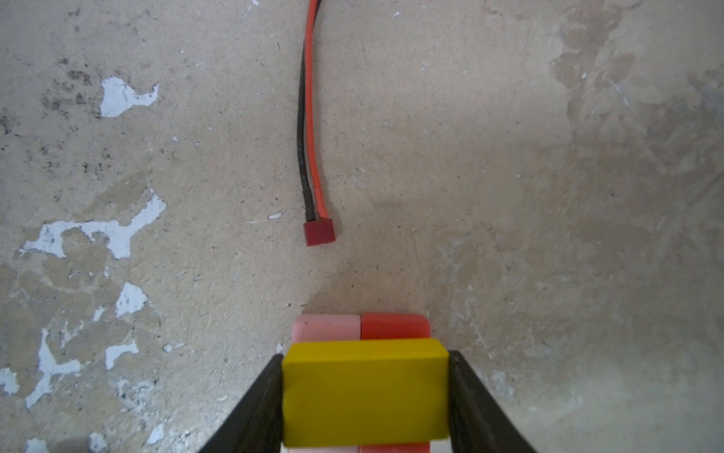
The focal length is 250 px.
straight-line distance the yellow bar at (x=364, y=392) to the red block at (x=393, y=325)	3 centimeters.
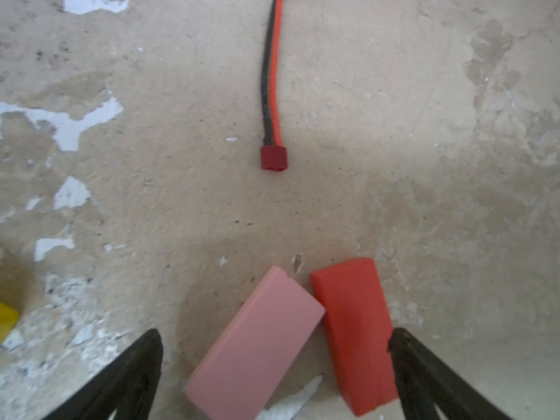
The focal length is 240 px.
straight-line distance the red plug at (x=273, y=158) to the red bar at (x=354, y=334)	9 centimeters.
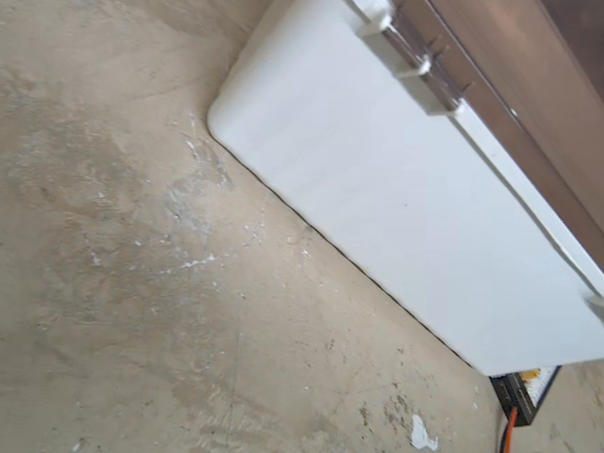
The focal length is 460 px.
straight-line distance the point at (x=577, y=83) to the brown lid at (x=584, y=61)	1 centimeter.
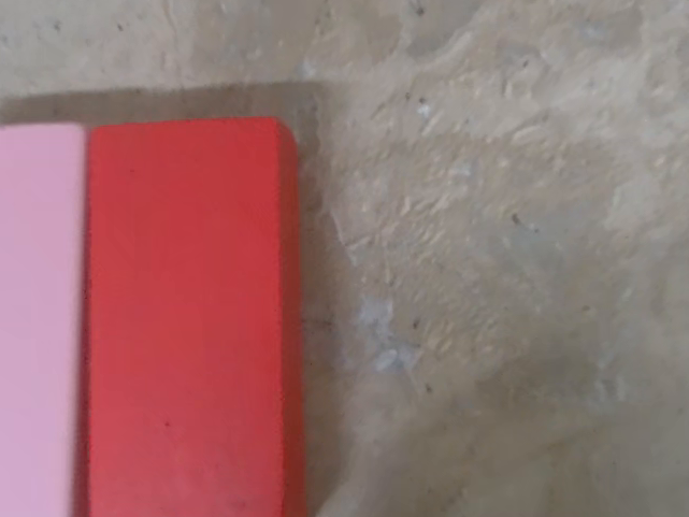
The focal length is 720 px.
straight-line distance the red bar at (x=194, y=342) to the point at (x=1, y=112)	6 centimeters.
